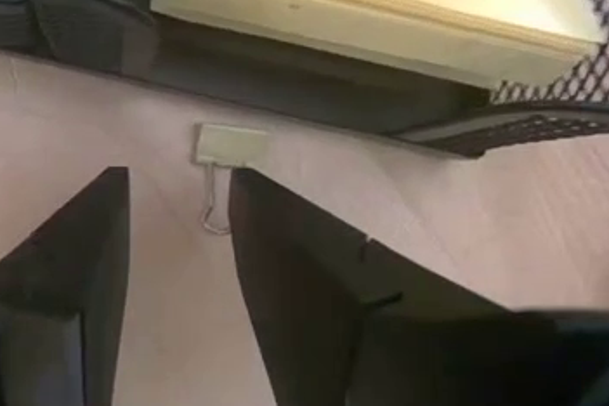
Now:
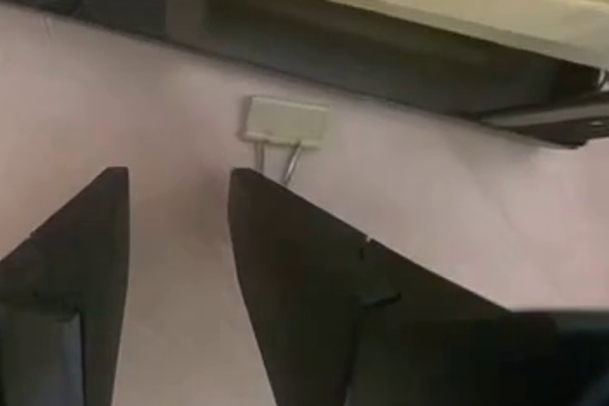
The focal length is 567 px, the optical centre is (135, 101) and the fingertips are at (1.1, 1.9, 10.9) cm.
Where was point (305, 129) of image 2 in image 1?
[249, 151]
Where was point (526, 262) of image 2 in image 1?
[445, 262]
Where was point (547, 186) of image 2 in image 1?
[456, 193]
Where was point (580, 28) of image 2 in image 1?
[468, 56]
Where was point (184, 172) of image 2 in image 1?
[143, 194]
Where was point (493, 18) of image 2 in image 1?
[400, 49]
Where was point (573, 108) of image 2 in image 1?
[470, 121]
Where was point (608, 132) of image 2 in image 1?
[500, 142]
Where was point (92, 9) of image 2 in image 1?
[56, 49]
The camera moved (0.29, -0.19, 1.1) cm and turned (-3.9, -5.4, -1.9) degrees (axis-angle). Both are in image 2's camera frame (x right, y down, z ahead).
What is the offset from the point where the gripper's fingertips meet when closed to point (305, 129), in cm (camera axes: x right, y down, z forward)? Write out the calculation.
Same point in image 1: (249, 151)
Lens distortion: small, but the parallax is too slight for a reliable depth
Depth by eye ≈ 11.7 cm
Right of the camera = (x - centre x) * depth / focal length = (305 - 135) * 11.7 / 567 = 3.5 cm
Down from the camera = (y - centre y) * depth / focal length = (129 - 101) * 11.7 / 567 = 0.6 cm
From the fingertips = (right, down, depth) - fingertips = (3.5, 0.6, 11.7) - (1.1, 1.9, 10.9) = (2.4, -1.3, 0.8) cm
Would the fingertips close on that exact spot? maybe
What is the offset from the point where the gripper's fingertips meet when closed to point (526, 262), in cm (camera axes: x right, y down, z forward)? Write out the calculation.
Same point in image 1: (445, 262)
Lens distortion: small
Corrected for the turn = (445, 262) rotated by (3.9, 5.4, 1.9) degrees = (507, 240)
Disparity in y = 240 - 262 = -22 px
Pixels from centre = 240 - 101 = 139 px
Depth = (focal length * move down - pixels from centre * move ahead) / disparity = (567 * (-0.19) - 139 * 1.1) / (-22) = (-107.73 - 152.9) / (-22) = -260.63 / (-22) = 11.8 cm
Right of the camera = (x - centre x) * depth / focal length = (526 - 135) * 11.8 / 567 = 8.1 cm
Down from the camera = (y - centre y) * depth / focal length = (262 - 101) * 11.8 / 567 = 3.4 cm
From the fingertips = (right, down, depth) - fingertips = (8.1, 3.4, 11.8) - (1.1, 1.9, 10.9) = (7.0, 1.5, 0.9) cm
Would the fingertips close on that exact spot? no
